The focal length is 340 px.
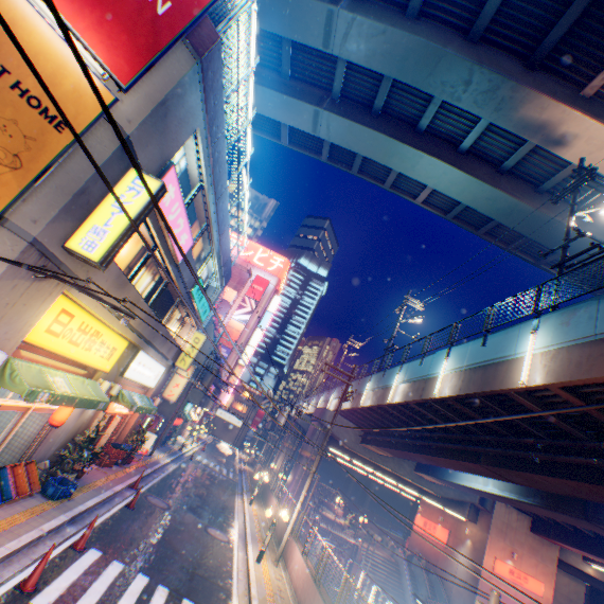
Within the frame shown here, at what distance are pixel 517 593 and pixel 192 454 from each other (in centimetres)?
3096

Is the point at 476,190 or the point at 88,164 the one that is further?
the point at 476,190

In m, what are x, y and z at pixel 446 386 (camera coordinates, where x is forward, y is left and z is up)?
(15.04, -6.23, -3.65)

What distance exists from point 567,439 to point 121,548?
1549 centimetres

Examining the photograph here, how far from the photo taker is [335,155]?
26164mm

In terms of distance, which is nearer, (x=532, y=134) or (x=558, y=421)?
(x=558, y=421)

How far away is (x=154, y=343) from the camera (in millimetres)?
15348

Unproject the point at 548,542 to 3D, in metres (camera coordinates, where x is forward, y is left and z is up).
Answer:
(31.23, -21.77, -21.28)

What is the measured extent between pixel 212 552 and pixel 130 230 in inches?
516

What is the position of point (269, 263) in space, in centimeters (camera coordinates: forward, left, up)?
(6072, 598, 700)

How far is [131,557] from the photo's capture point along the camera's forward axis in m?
10.1

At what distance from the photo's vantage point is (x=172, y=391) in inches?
1087

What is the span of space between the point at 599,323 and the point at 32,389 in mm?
13979

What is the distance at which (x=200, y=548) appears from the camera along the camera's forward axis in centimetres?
1333

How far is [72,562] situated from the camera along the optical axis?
8433 mm

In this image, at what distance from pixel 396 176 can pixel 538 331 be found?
695 inches

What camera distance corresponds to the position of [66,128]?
20.8ft

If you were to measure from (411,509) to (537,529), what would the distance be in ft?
134

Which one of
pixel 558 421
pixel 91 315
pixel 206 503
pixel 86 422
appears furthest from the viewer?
pixel 206 503

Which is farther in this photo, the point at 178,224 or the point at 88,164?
the point at 178,224

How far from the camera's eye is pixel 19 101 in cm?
577

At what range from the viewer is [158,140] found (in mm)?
8460

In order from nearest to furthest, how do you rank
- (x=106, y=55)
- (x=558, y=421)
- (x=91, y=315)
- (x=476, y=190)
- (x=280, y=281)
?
(x=106, y=55) < (x=91, y=315) < (x=558, y=421) < (x=476, y=190) < (x=280, y=281)
